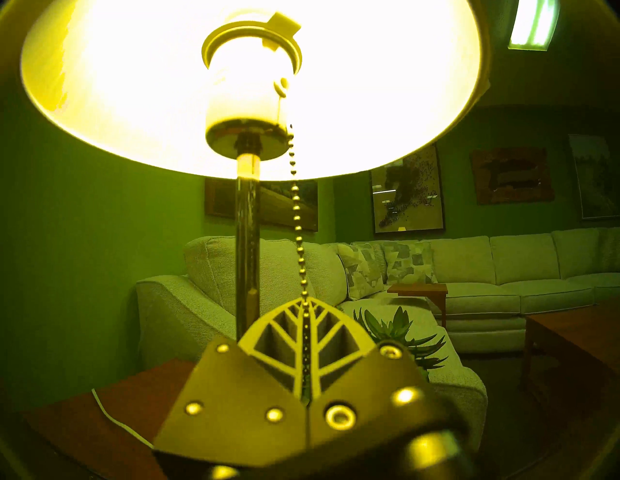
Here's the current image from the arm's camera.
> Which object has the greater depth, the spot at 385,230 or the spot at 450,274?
The spot at 385,230
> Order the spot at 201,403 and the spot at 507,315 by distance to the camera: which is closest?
The spot at 201,403
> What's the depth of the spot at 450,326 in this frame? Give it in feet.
About 5.4 ft
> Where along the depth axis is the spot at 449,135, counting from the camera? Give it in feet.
About 8.2 ft
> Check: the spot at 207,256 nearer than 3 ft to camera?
Yes
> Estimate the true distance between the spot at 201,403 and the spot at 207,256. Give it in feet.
About 2.4 ft
